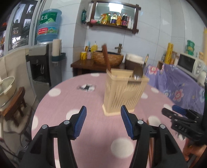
3D dist the pink dotted table near column 93, row 129 to the wooden sink counter near column 98, row 63: 75.5 cm
nearest pick (the spot at column 83, row 58, the pink dotted table near column 93, row 129): the pink dotted table near column 93, row 129
spatial distance the spot at column 115, row 149 to the spot at column 120, row 78: 20.2 cm
the wooden sink counter near column 98, row 63 vs the beige slotted utensil holder near column 124, row 93 closest: the beige slotted utensil holder
the spot at column 120, row 78 distance to camera: 20.7 cm
the spot at column 115, row 149 camera depth: 17.1 cm
